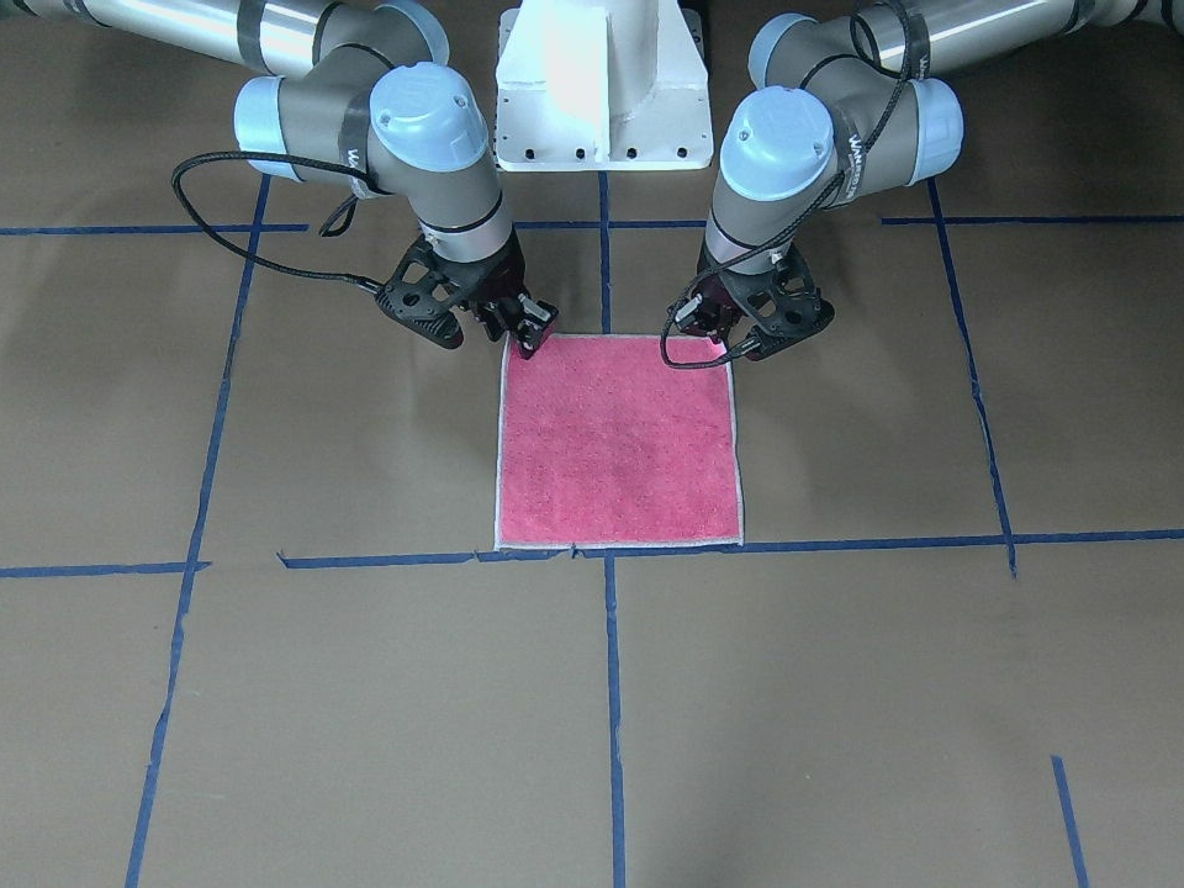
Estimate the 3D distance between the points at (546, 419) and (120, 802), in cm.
49.8
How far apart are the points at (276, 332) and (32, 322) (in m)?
0.259
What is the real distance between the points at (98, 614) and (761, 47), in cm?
79.2
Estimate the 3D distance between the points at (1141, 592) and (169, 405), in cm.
99.7
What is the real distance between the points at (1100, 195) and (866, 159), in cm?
56.7
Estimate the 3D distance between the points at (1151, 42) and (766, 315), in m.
0.834
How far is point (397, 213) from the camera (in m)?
0.982
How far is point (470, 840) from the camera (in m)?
0.726
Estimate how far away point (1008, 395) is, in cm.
92.3
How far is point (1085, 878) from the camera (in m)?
0.730
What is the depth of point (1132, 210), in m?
1.037
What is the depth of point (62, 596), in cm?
79.6
